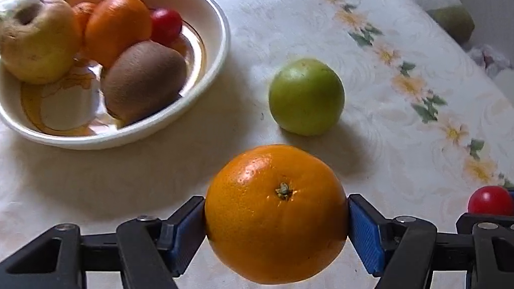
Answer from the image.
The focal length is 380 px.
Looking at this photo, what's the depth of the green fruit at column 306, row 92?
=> ~24.1 cm.
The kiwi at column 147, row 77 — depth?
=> ~23.1 cm.
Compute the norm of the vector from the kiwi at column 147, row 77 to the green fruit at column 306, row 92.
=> ~10.3 cm.
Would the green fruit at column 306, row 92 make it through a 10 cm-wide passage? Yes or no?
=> Yes.
